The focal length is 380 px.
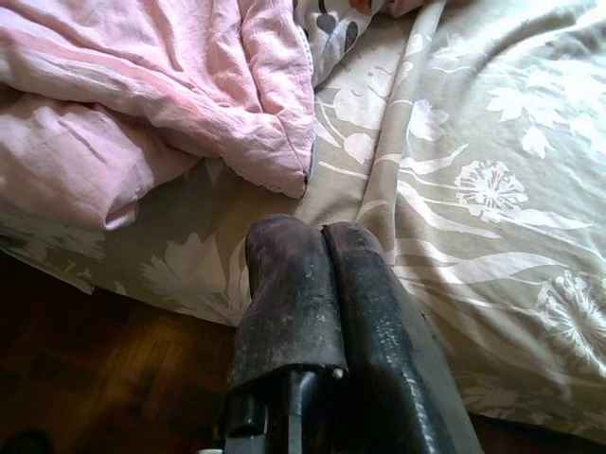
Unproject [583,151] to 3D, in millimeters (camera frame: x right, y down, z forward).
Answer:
(243, -60, 320)

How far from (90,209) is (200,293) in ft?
0.471

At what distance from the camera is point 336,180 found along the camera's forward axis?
11.15 inches

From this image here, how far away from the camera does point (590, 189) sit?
307 mm

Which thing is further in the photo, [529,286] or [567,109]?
[567,109]

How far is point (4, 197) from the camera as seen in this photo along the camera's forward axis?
203 millimetres

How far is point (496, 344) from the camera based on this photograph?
290mm

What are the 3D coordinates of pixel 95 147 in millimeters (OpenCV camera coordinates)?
(-109, -40, 202)

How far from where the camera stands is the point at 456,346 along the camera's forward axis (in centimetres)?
29.8

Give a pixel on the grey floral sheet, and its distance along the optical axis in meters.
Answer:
(492, 190), 0.299 meters

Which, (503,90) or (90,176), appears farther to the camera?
(503,90)

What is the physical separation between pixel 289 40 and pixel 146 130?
0.130 m

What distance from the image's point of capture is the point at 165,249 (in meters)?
0.292

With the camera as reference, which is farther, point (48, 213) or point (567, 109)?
point (567, 109)

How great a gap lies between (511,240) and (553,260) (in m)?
0.035

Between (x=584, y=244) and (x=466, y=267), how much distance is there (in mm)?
99

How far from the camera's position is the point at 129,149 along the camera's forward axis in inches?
8.46

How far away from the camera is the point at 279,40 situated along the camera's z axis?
0.906 feet
